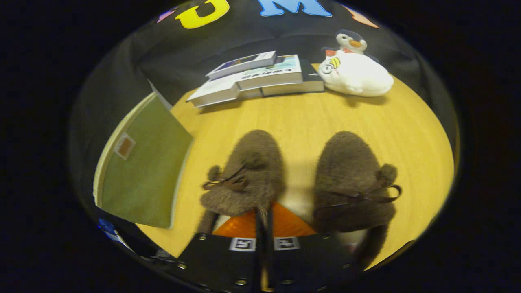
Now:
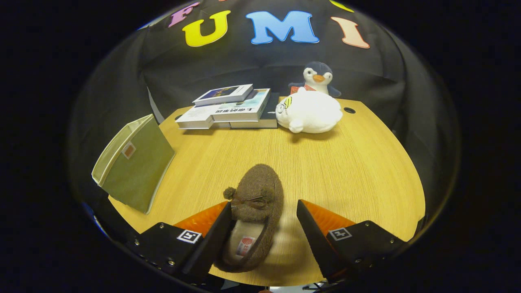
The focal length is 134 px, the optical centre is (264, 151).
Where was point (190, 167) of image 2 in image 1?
[220, 152]
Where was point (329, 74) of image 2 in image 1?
[364, 41]
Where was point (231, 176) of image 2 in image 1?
[289, 154]
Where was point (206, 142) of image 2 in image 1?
[234, 116]
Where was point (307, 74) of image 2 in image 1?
[342, 39]
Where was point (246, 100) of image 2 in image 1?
[276, 64]
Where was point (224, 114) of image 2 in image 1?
[255, 78]
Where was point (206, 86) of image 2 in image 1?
[217, 63]
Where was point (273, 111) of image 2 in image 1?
[315, 73]
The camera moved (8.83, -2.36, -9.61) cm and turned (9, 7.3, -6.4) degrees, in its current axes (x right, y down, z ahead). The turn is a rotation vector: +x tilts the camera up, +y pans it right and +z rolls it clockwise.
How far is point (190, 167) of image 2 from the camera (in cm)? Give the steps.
In image 1: (220, 152)
Lens distortion: too large to triangulate
Depth by eye ≈ 34.0 cm
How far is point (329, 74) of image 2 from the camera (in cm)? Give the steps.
In image 1: (364, 41)
Lens distortion: too large to triangulate
Depth by eye ≈ 32.3 cm
